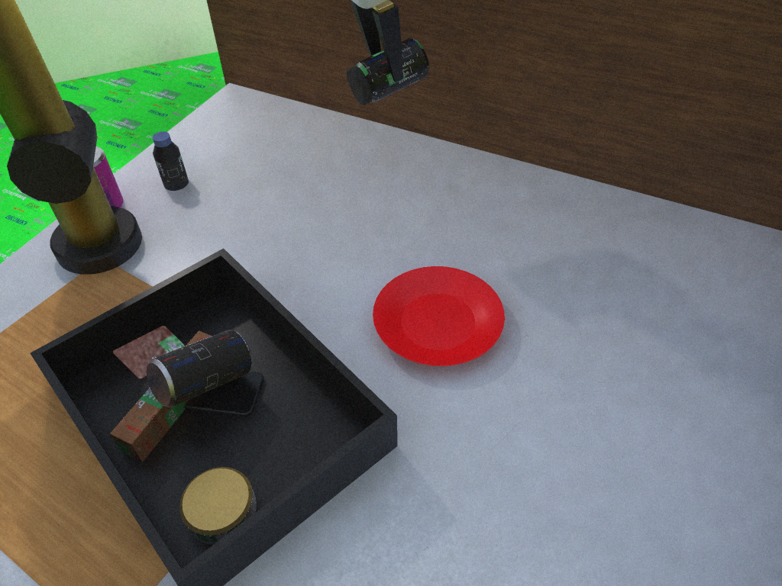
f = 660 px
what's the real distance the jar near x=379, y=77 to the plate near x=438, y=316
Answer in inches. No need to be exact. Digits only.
14
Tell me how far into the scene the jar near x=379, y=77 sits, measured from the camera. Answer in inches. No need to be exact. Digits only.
38
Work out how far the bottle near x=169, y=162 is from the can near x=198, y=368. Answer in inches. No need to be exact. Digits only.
20
